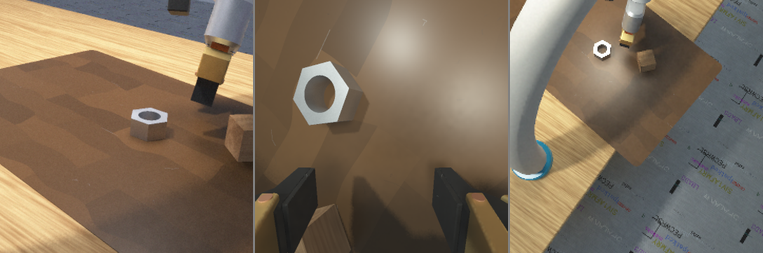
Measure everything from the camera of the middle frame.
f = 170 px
fingertip-to-nut displacement ... left 1.7 inches, up 1.9 inches, forward 1.7 inches
the cube lateral offset from the jaws ... left 1.4 inches
Cam view up-or-down from the gripper axis for the cube ... down
TCP approach offset of the cube ... 0.5 inches
